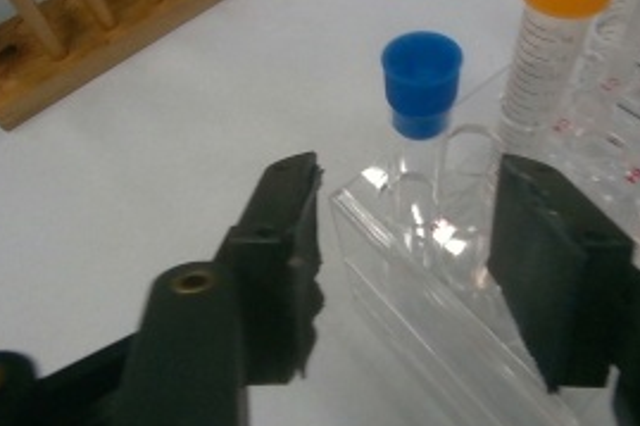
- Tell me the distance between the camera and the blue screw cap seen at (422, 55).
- That's 105 millimetres.
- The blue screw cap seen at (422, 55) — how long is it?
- It's about 23 millimetres long.
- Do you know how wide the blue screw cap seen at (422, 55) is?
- I'd put it at 14 millimetres.
